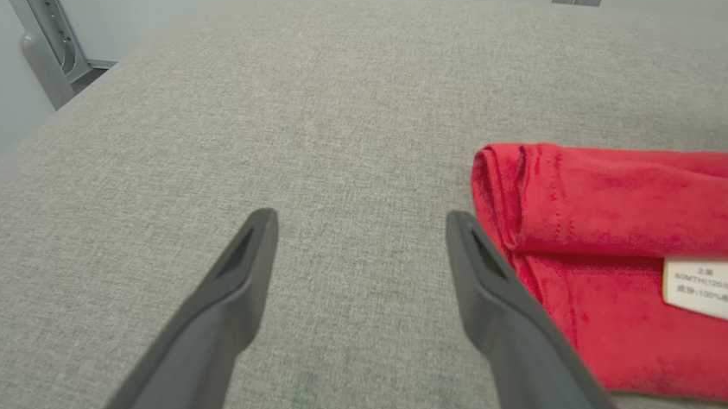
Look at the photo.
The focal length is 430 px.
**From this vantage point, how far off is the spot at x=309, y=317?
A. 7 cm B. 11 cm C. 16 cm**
C

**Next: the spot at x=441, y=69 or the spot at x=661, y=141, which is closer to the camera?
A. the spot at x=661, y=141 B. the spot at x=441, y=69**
A

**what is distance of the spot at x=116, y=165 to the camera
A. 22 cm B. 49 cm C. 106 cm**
A

